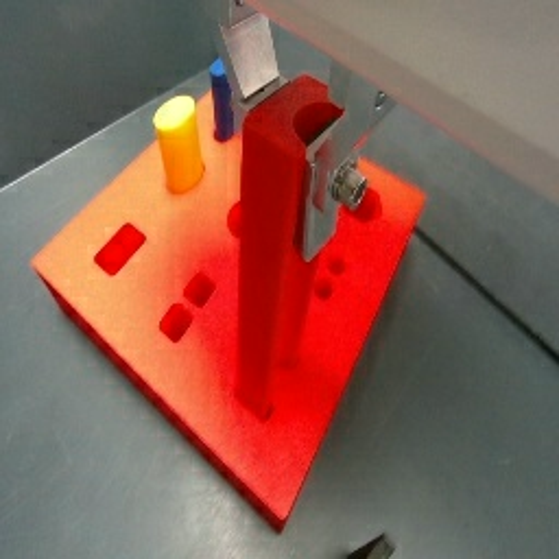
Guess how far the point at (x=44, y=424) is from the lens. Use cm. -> 24.8cm
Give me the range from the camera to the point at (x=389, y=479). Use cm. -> 23.8cm
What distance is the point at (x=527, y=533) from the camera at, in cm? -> 22.5cm
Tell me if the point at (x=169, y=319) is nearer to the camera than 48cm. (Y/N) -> Y
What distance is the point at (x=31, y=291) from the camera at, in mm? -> 298mm
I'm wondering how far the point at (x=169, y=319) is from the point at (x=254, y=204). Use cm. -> 14.1cm
